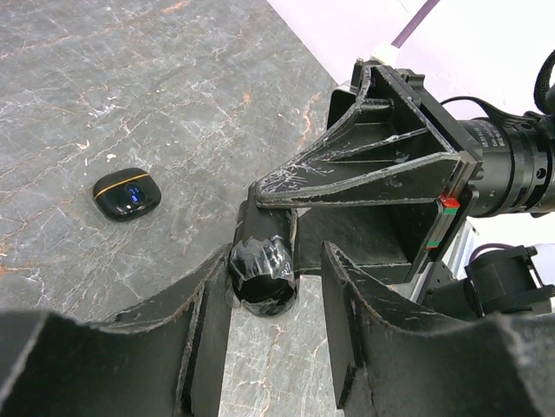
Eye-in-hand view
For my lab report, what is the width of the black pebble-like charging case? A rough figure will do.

52 millimeters

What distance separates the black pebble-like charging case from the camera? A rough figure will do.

289 millimeters

